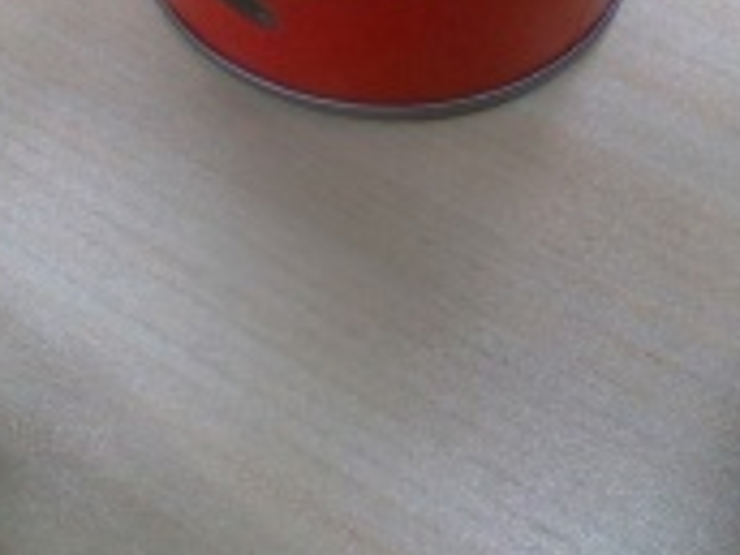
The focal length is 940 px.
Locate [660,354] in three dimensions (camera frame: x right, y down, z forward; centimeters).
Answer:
(3.4, 0.9, 11.4)

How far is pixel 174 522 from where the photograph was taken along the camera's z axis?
102 millimetres

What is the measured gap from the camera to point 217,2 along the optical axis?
11.6 cm

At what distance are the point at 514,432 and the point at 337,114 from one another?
0.156 feet

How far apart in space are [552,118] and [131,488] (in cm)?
7.2

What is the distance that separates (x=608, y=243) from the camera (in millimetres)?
119

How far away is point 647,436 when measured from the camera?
109 millimetres

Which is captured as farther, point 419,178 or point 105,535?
point 419,178

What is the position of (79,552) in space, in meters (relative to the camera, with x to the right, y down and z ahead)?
(-0.031, 0.030, 0.100)

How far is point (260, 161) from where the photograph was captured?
121mm

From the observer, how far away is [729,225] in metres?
0.122

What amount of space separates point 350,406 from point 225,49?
5.0cm

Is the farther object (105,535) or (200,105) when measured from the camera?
(200,105)

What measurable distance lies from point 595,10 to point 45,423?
0.088 meters

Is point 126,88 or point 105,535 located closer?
point 105,535

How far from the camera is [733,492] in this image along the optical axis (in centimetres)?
10.7

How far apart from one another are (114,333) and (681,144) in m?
0.077

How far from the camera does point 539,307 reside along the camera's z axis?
11.5 cm

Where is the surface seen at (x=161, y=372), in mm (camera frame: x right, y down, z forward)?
(-25, 11, 109)

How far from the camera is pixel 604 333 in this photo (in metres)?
0.114

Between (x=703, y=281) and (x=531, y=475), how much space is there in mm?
34
